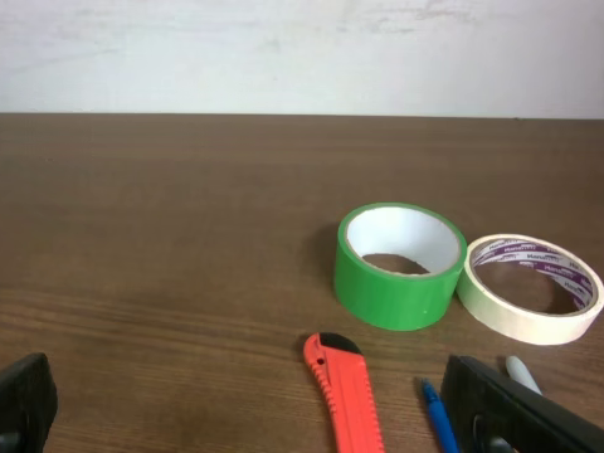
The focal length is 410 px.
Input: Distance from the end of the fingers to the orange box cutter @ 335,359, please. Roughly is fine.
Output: About 179 mm
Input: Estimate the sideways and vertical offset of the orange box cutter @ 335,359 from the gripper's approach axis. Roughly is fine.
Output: 52 mm right, 113 mm down
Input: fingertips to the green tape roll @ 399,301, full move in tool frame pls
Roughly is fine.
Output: 98 mm right, 88 mm down, 156 mm forward
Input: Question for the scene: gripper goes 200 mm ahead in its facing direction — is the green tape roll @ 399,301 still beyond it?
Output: No
